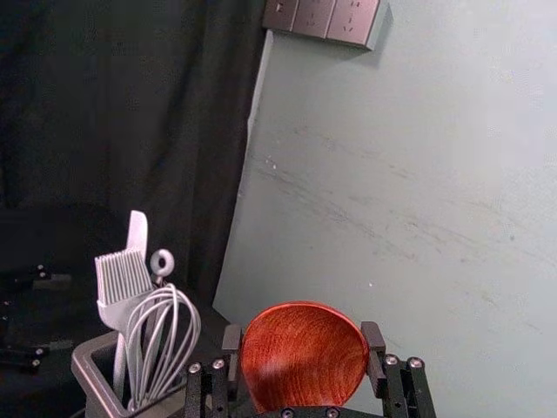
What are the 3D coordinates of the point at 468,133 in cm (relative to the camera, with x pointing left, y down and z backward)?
(-32.4, -13.0, -57.9)

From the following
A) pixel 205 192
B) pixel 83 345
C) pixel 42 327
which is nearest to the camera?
pixel 83 345

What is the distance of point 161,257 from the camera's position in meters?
0.252

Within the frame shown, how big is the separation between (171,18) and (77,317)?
58.9cm

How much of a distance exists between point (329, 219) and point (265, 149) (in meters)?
0.242

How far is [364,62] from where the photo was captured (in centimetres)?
67.7

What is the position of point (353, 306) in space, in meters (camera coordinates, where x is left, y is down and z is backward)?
(-0.167, 0.214, -0.756)

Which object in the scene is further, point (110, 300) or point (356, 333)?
point (110, 300)

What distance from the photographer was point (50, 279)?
365 mm

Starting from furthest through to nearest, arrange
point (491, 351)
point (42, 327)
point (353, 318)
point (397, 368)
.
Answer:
point (353, 318) → point (491, 351) → point (42, 327) → point (397, 368)

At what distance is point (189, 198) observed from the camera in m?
0.901

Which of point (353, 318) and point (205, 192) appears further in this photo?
point (205, 192)

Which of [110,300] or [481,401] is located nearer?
[110,300]

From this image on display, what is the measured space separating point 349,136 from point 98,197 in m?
0.583

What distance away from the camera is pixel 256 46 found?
79.2 cm

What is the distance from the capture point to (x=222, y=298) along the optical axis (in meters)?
1.029

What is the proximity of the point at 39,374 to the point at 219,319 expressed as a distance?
254 millimetres

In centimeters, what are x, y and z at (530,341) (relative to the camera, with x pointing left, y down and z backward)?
(-41.7, 21.8, -56.1)

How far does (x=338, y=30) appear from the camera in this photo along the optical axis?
66.5 cm

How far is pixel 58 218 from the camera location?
0.695 metres

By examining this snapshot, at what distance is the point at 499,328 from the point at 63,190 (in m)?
0.895

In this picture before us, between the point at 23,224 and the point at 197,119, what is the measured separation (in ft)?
1.383

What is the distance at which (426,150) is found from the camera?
2.047 feet
